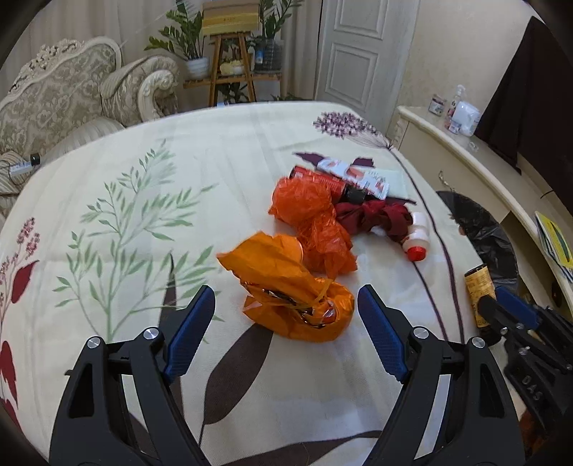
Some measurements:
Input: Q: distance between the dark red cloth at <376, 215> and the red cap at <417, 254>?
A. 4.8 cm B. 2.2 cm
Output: A
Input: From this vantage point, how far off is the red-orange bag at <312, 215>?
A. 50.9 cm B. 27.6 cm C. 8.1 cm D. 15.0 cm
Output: D
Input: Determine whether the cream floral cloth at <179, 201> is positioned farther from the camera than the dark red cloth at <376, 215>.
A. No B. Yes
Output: B
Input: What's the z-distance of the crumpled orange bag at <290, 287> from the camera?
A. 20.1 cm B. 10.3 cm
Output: B
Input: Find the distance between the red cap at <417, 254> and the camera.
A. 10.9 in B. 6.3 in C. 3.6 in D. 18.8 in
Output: B
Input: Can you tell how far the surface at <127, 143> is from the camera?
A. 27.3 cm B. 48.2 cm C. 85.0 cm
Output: A
